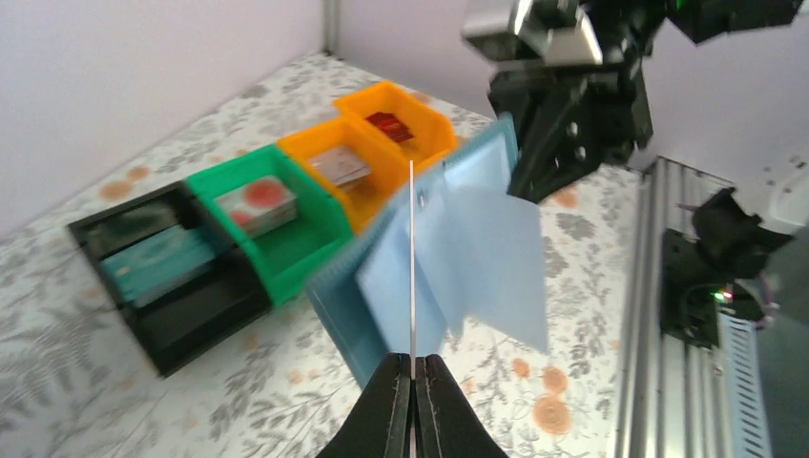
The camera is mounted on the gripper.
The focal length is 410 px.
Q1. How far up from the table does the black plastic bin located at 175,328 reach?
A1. Its top is 7.8 centimetres up.

